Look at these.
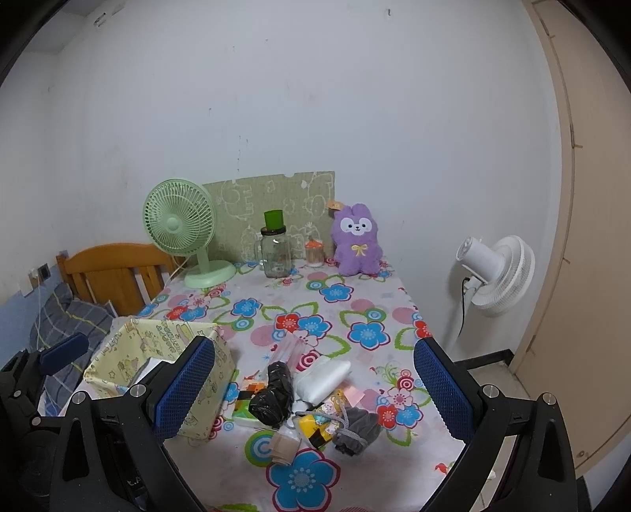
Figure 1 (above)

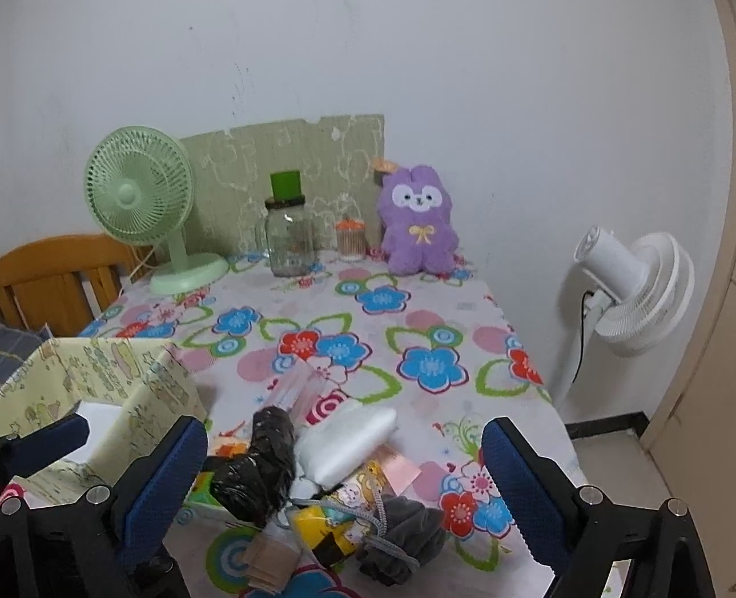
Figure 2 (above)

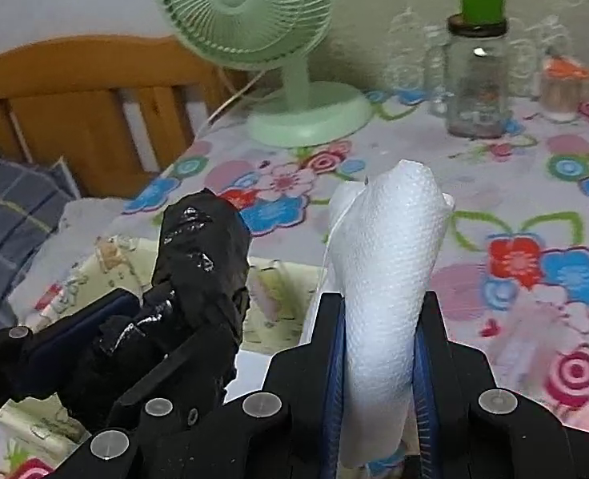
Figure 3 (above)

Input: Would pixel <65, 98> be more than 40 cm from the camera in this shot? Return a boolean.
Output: true
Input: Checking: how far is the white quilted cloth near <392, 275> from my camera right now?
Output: 10.6 cm
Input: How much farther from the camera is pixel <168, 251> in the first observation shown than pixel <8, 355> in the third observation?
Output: 45.3 cm
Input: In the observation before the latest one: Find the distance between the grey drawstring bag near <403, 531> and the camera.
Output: 18.0 cm
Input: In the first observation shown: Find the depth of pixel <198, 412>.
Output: 23.9 cm
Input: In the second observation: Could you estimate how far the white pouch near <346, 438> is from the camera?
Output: 21.6 cm
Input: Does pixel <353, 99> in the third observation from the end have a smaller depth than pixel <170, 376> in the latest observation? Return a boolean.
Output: false
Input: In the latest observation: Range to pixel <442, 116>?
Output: 60.6 cm
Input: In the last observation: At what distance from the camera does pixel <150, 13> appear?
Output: 77.2 cm
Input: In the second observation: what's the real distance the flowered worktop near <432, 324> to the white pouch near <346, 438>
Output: 27.6 cm
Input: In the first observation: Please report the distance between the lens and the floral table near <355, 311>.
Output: 51.3 cm
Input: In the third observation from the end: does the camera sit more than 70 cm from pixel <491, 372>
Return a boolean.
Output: true
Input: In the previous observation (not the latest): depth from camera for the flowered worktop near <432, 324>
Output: 46.7 cm
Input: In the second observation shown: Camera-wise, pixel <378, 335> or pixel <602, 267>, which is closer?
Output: pixel <378, 335>
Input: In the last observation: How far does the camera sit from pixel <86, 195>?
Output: 109.8 cm
